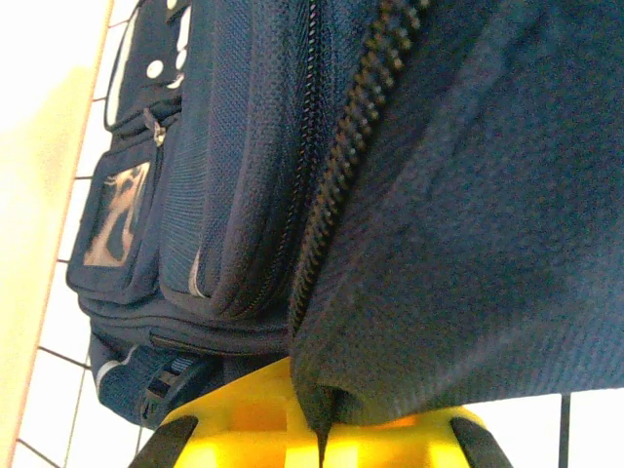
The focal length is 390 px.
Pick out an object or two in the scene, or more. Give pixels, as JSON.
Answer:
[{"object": "zipper teeth", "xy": [336, 167]}]

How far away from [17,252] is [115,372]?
327 millimetres

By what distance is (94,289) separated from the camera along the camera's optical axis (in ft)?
0.864

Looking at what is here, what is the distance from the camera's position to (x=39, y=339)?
17.41 inches

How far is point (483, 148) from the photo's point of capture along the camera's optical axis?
4.9cm

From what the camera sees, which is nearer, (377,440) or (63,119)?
(377,440)

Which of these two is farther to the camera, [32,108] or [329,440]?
[32,108]

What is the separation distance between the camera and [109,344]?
253mm

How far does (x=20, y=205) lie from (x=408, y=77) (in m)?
0.536

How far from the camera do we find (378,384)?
0.061 m

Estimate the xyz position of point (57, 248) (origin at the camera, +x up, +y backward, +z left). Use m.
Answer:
(-0.015, -0.467, 0.310)

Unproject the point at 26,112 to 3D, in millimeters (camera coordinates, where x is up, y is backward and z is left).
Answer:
(146, -451, 335)

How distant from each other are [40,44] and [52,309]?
12.49 inches

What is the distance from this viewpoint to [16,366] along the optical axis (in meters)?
0.453

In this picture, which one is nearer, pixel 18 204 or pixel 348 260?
pixel 348 260

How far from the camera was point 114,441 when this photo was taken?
1.124ft

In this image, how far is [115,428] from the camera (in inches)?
13.58

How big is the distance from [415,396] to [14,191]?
534 millimetres
